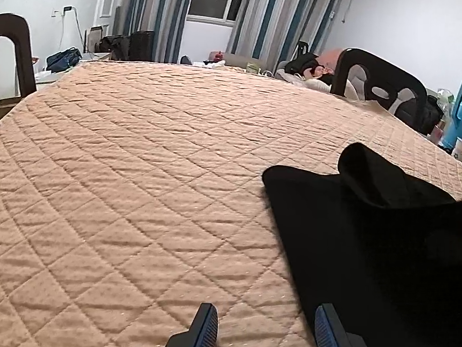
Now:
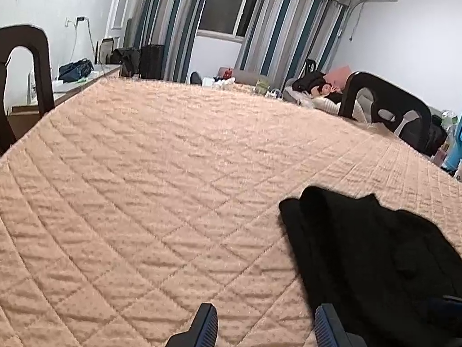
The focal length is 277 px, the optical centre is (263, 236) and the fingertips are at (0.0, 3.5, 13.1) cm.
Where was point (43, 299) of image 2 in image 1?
out of view
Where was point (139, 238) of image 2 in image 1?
[101, 216]
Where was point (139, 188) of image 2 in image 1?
[108, 164]
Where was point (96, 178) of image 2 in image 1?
[65, 157]
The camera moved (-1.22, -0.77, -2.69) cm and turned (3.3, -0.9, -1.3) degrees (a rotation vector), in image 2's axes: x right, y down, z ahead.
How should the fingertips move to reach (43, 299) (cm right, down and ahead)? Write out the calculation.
Match in image 1: out of view, so can't triangulate
Depth ≈ 12.4 cm
Right of the camera ≈ -13.3 cm
Down from the camera ≈ 3.7 cm
Offset = (right, down, depth) - fingertips = (-13.3, 3.7, 12.4) - (0.0, 3.5, 13.1) = (-13.3, 0.2, -0.7) cm
Is that point where the fingertips would close? no
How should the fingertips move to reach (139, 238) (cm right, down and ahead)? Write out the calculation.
Match in image 1: (101, 216)
Lens distortion: too large to triangulate
Depth ≈ 18.8 cm
Right of the camera ≈ -9.1 cm
Down from the camera ≈ 0.1 cm
Offset = (right, down, depth) - fingertips = (-9.1, 0.1, 18.8) - (0.0, 3.5, 13.1) = (-9.1, -3.4, 5.7) cm
Is that point where the fingertips would close? no
